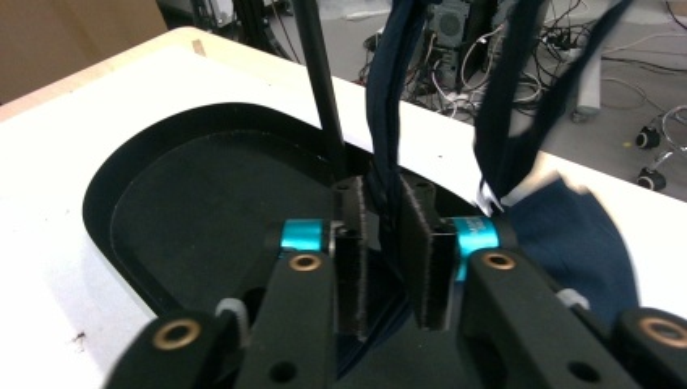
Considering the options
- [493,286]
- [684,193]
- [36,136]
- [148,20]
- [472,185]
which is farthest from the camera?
[148,20]

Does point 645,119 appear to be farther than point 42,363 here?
Yes

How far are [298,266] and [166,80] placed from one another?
0.416 meters

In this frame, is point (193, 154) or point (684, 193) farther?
point (684, 193)

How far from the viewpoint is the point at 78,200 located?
0.279 metres

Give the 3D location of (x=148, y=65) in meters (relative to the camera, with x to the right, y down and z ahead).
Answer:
(-0.243, -0.163, 0.437)

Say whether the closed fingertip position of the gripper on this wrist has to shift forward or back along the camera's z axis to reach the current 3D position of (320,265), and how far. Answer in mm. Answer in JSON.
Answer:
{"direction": "back", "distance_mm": 43}

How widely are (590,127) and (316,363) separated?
1.565m

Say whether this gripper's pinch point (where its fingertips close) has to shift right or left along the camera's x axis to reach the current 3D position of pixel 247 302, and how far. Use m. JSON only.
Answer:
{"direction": "left", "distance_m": 0.028}

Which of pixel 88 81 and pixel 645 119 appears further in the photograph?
pixel 645 119

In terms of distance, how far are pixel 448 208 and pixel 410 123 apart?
0.427ft

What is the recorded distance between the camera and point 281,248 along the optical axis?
0.271ft

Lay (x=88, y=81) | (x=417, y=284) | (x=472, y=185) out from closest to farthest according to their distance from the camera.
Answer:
(x=417, y=284)
(x=472, y=185)
(x=88, y=81)

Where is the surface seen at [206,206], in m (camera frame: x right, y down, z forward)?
(-0.099, 0.008, 0.257)

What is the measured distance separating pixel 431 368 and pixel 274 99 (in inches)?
11.14

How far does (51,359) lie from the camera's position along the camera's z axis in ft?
0.633

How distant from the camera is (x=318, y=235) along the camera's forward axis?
0.084 metres

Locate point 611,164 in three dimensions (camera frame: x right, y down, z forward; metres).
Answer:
(0.893, -0.102, 1.155)

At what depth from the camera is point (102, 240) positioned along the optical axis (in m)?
0.231

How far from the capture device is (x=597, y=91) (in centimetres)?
133.7

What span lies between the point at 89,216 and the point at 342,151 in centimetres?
17.2

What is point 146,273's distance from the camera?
223 mm

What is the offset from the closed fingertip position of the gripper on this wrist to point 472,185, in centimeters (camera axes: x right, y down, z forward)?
(8.6, -1.5, 14.4)

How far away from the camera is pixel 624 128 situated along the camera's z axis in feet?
4.141

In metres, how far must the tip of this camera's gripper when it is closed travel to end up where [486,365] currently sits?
0.056

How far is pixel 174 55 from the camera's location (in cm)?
45.2

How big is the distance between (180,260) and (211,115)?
130 mm
